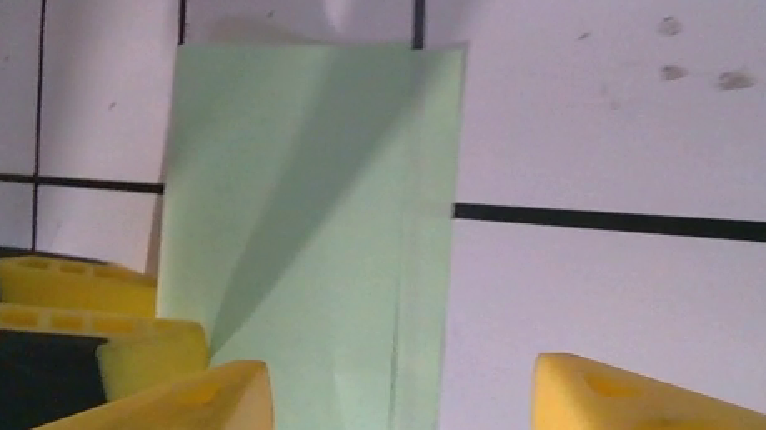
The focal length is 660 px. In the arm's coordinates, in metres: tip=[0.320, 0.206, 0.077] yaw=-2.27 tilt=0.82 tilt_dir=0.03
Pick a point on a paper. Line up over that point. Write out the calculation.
Paper: at (312, 159)
Where the gripper would land: (572, 330)
Error right in the image ~ -0.075 m
Error up in the image ~ 0.044 m
Image right, in the arm's axes = (cos(yaw), sin(yaw)) = (cos(-2.27), sin(-2.27)) = (-0.644, -0.765)
Image up, in the arm's axes = (-sin(yaw), cos(yaw)) = (0.765, -0.644)
Move = error right * image right + error up * image up = -0.075 * (-0.644, -0.765) + 0.044 * (0.765, -0.644) = (0.082, 0.029) m
Goal = tip + move = (0.320, 0.206) + (0.082, 0.029) = (0.402, 0.235) m
Length of the move = sqrt(0.082**2 + 0.029**2) = 0.087 m
Lined up to begin with (within 0.02 m)? 0.087 >= 0.02, so no
